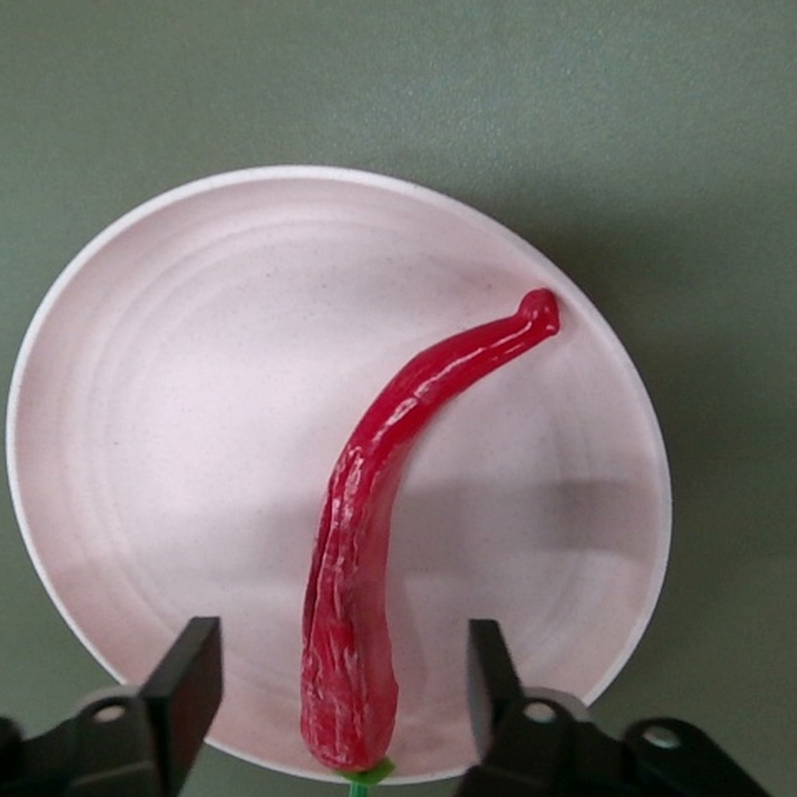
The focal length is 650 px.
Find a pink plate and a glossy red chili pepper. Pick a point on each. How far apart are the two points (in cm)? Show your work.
Pink plate: pixel (148, 417), depth ~ 20.0 cm
Glossy red chili pepper: pixel (379, 517), depth ~ 19.1 cm
Offset across the image ~ 7.8 cm
Depth offset = 20.0 - 19.1 = 0.9 cm
Total distance = sqrt(offset across the image**2 + depth offset**2) = sqrt(7.8**2 + 0.9**2) = 7.9 cm
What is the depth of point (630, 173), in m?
0.17
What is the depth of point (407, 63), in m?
0.17
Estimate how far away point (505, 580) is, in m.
0.20
